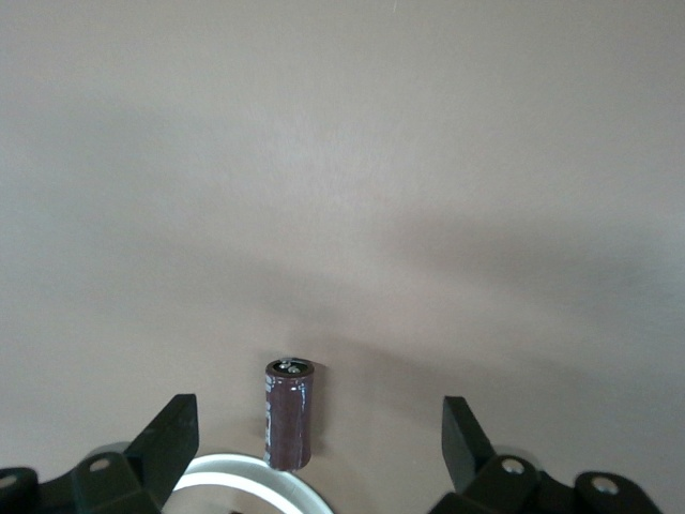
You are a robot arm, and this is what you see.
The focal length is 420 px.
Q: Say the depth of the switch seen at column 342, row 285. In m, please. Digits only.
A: Not in the image.
Q: Say how far point column 480, row 361 is from point column 564, row 432. In m, please. Digits only.
A: 0.062
Q: Need depth of point column 237, row 399 from the camera. In m, please. Digits only.
A: 0.282
Q: Give the pixel coordinates of the dark brown capacitor.
A: column 288, row 411
